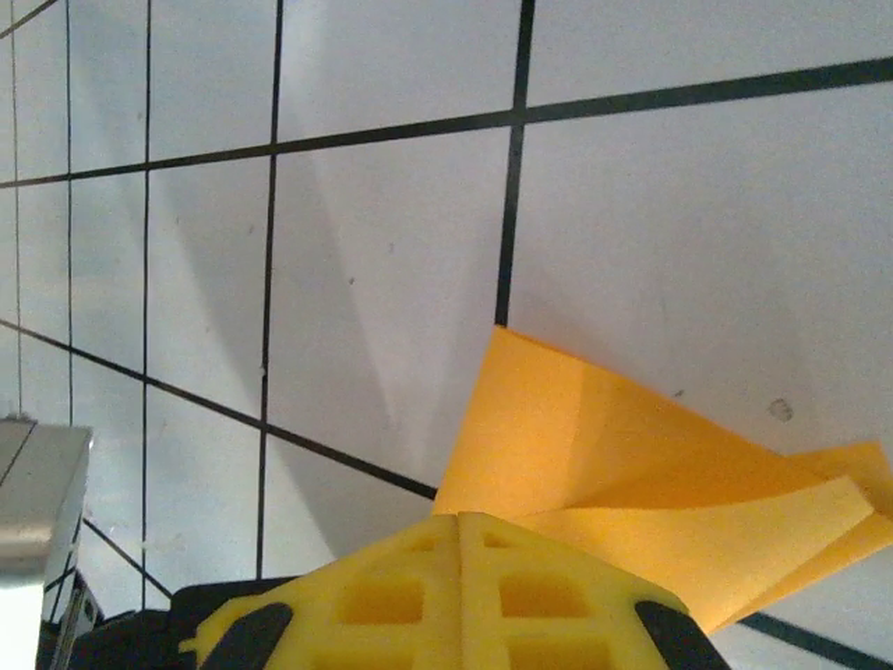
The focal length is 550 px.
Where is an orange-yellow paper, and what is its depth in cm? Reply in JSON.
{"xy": [572, 452], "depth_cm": 12.6}
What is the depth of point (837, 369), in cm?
9.5
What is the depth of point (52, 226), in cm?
33.7
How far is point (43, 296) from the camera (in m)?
0.352
